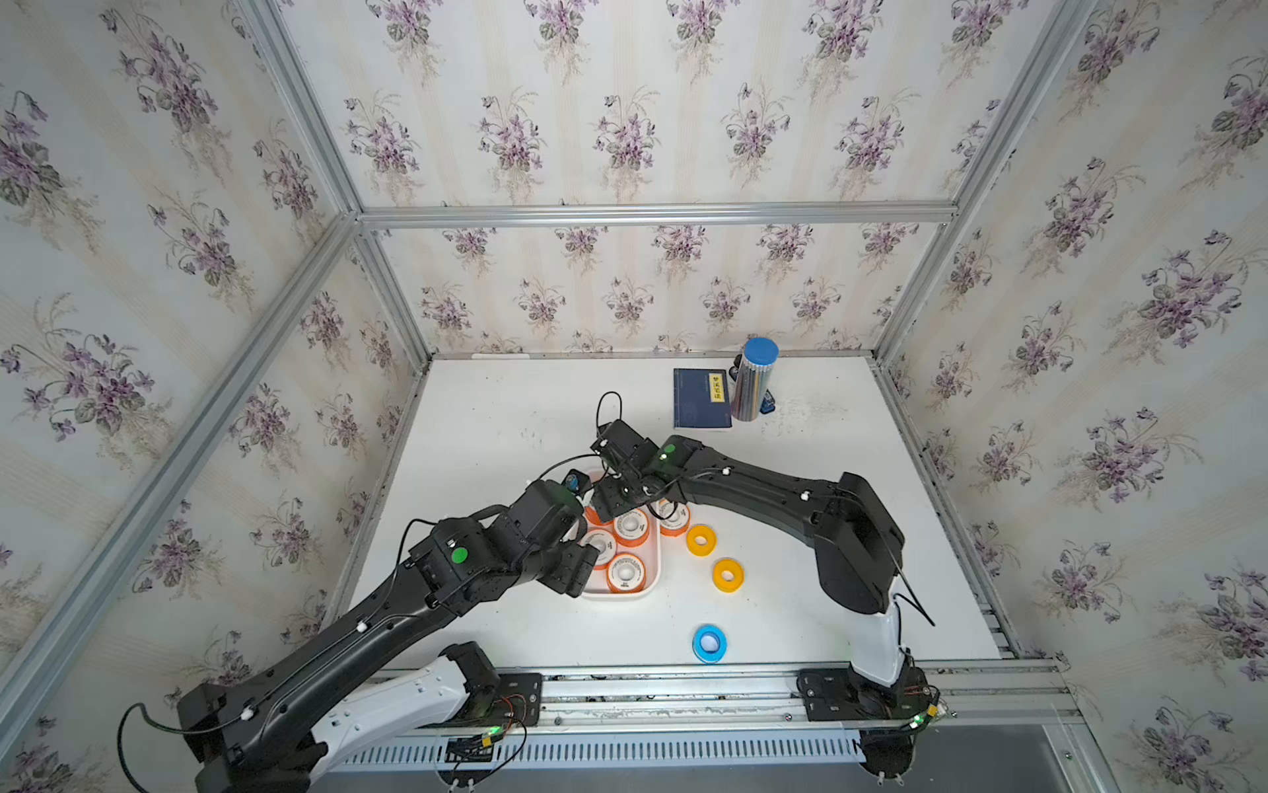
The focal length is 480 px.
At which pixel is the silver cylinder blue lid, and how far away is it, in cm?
(753, 385), 100.9 cm
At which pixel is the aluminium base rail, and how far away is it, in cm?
(594, 717), 73.7 cm
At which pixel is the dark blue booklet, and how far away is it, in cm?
(701, 396), 114.0 cm
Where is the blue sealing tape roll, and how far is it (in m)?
(709, 643), 0.800 m
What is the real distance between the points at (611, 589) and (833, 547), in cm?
48.8
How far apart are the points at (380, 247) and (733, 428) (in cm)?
85.3
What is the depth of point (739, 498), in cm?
56.4
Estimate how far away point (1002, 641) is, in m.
0.83
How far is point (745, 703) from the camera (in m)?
0.76
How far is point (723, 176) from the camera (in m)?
0.94
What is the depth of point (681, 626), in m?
0.82
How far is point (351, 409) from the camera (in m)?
0.98
